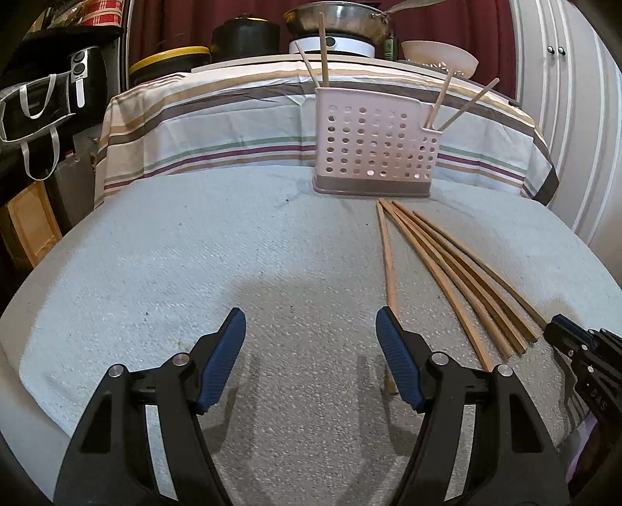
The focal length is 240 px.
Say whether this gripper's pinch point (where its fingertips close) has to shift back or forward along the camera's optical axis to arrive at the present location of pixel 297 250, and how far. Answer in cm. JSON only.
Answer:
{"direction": "forward", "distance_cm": 9.0}

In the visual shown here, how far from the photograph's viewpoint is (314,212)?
0.28 m

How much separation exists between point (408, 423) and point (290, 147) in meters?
0.52

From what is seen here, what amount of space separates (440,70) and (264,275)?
66.8 centimetres

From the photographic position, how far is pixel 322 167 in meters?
0.32

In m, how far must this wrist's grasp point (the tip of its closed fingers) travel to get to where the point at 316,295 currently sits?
0.05

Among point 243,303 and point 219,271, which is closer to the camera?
point 243,303

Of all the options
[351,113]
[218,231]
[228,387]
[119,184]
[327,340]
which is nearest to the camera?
[228,387]

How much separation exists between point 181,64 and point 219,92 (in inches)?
11.63

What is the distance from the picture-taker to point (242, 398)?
11.1 cm

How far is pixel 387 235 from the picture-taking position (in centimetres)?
23.9

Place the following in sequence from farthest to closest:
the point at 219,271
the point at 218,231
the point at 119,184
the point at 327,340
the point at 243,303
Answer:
1. the point at 119,184
2. the point at 218,231
3. the point at 219,271
4. the point at 243,303
5. the point at 327,340

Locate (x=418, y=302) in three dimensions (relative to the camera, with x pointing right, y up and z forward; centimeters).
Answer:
(8.3, -3.9, 17.0)

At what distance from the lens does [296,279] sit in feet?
0.62

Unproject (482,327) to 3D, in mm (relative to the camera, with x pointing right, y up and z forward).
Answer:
(133, -59, 145)

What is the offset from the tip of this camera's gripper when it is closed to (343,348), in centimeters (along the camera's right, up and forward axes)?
(2.0, -2.6, 1.0)

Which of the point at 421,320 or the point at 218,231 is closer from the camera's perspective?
the point at 421,320

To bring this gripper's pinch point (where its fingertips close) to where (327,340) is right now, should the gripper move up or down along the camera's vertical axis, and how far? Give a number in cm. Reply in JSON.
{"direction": "down", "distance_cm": 2.2}

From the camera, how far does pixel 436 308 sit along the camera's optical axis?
0.537 ft

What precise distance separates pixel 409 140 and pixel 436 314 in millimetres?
241

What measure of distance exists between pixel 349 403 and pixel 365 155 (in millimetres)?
289

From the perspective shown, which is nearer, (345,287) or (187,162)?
(345,287)

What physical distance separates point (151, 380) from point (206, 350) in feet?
0.09

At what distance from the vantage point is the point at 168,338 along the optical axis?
13.7cm

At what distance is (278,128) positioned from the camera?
472 mm

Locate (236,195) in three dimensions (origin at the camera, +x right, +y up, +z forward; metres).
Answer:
(-0.105, 0.078, 0.319)

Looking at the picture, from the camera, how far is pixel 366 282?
0.617ft
